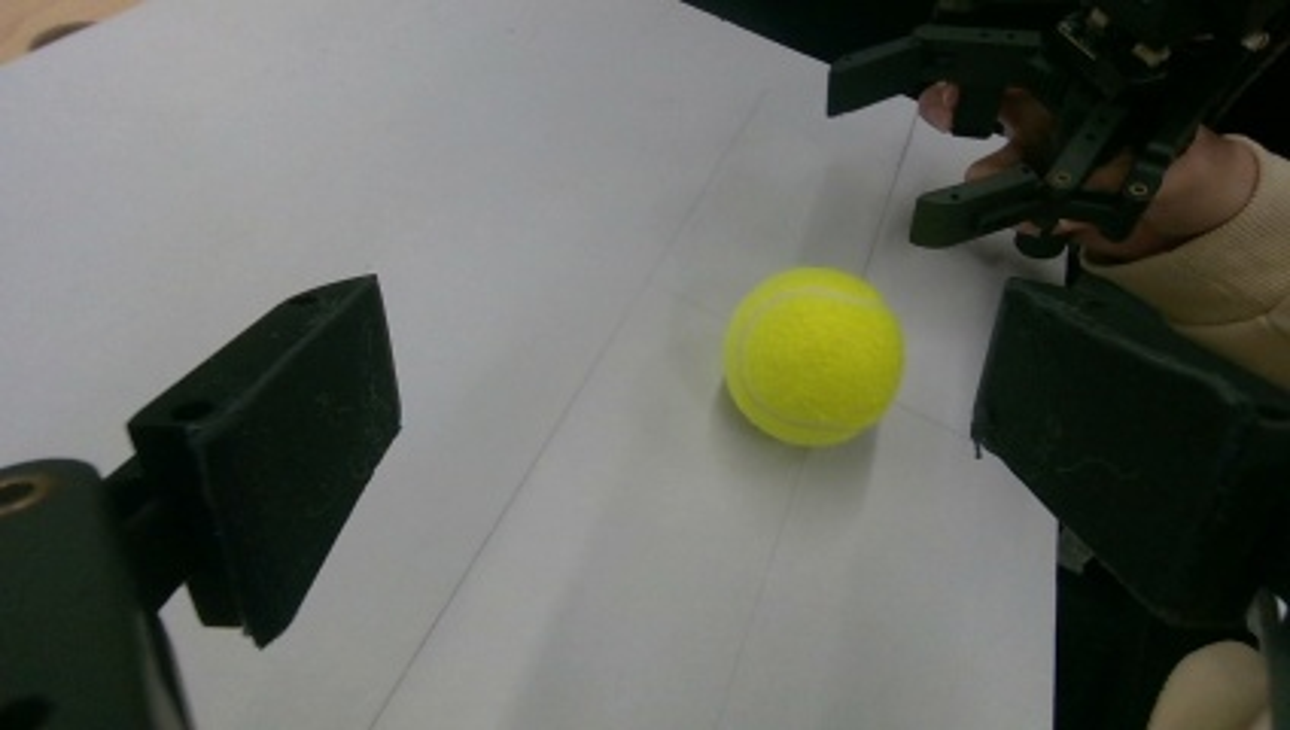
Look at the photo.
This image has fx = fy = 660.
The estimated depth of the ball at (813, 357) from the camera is 21.9cm.
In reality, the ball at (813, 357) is 6.2cm wide.
